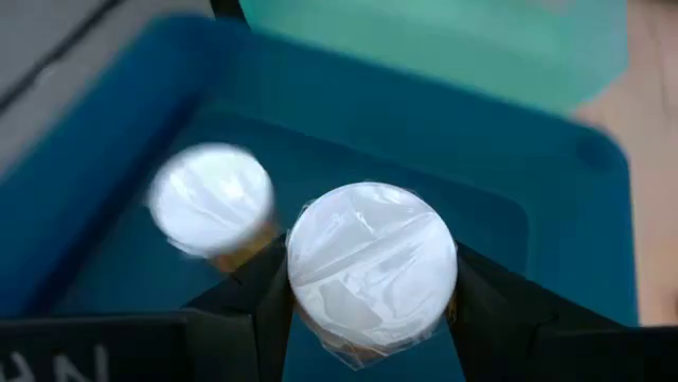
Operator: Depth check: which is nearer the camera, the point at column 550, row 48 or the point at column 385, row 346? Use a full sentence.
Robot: For the point at column 550, row 48 versus the point at column 385, row 346, closer to the camera is the point at column 385, row 346.
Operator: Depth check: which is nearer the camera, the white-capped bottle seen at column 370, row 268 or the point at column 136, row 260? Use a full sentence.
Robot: For the white-capped bottle seen at column 370, row 268 versus the point at column 136, row 260, closer to the camera is the white-capped bottle seen at column 370, row 268.
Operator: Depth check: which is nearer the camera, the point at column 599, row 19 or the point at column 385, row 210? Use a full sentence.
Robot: For the point at column 599, row 19 versus the point at column 385, row 210, closer to the camera is the point at column 385, row 210.
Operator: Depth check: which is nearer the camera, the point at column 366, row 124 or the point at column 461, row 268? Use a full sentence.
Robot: For the point at column 366, row 124 versus the point at column 461, row 268, closer to the camera is the point at column 461, row 268.
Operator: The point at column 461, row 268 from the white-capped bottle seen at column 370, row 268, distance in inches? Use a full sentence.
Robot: The distance from the point at column 461, row 268 to the white-capped bottle seen at column 370, row 268 is 0.9 inches.
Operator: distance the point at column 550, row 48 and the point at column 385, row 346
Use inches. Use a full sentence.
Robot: As the crow flies, the point at column 550, row 48 to the point at column 385, row 346 is 12.8 inches.
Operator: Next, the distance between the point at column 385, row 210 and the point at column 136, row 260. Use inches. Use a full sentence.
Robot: The 3D distance between the point at column 385, row 210 and the point at column 136, row 260 comes to 6.3 inches.
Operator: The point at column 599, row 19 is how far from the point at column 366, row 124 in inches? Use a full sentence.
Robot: In the real scene, the point at column 366, row 124 and the point at column 599, row 19 are separated by 11.1 inches, point to point.
